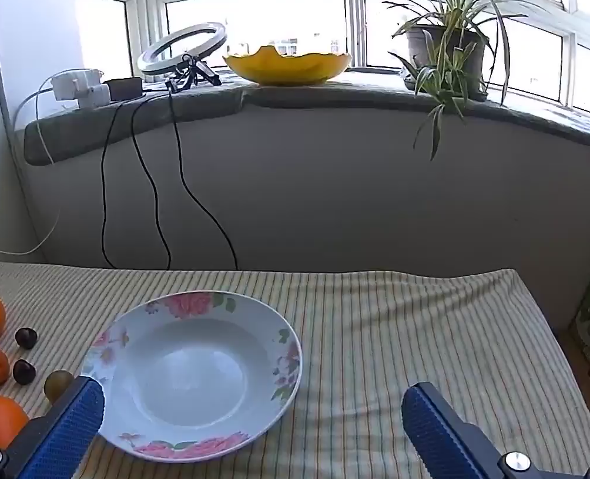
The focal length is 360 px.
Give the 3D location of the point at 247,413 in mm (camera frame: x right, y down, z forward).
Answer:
(-32, 122, 231)

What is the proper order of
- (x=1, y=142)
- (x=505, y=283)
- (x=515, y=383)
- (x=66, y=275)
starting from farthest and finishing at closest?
(x=1, y=142) → (x=66, y=275) → (x=505, y=283) → (x=515, y=383)

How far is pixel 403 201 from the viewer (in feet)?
1.760

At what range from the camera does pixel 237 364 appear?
0.282 metres

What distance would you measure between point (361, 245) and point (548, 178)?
35.5cm

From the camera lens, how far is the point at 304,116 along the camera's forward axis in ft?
1.591

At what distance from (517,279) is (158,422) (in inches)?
16.27

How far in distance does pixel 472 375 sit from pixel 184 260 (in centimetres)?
47.6

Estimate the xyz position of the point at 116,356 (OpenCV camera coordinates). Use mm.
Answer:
(-149, 97, 265)

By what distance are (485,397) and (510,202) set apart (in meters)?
0.387

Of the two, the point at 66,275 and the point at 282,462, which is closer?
the point at 282,462

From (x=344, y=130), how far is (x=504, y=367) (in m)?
0.362

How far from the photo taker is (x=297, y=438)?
0.227m

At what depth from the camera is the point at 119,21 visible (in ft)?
3.122

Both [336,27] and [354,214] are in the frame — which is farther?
[336,27]

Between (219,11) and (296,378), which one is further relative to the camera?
(219,11)

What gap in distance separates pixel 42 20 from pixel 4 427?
0.779 metres

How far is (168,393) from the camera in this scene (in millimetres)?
255

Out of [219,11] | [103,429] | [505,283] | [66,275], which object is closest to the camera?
[103,429]

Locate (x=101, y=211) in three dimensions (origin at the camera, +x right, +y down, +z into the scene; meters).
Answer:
(-0.321, -0.054, 0.544)

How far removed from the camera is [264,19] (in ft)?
3.540

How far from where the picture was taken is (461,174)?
1.670 feet

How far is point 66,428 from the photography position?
68 millimetres
